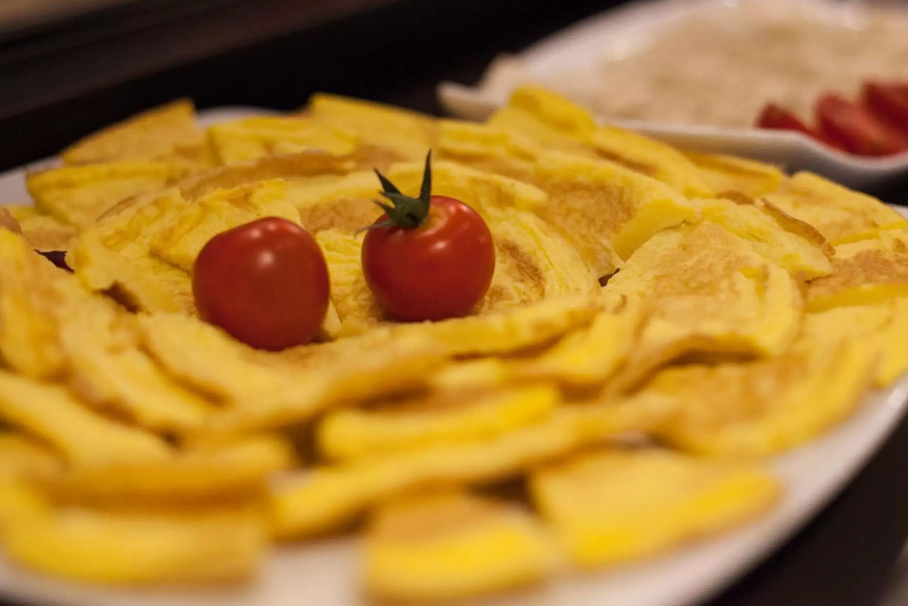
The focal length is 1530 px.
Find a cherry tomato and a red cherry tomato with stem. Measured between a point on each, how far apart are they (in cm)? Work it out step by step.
Cherry tomato: pixel (263, 283), depth ≈ 33.1 cm
Red cherry tomato with stem: pixel (427, 255), depth ≈ 34.2 cm
Gap across the image ≈ 3.5 cm
Depth gap = 34.2 - 33.1 = 1.1 cm
Total distance = sqrt(gap across the image^2 + depth gap^2) = sqrt(3.5^2 + 1.1^2) = 3.7 cm
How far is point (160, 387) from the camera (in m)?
0.307
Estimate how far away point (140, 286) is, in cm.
34.5
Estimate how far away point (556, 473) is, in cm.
28.8
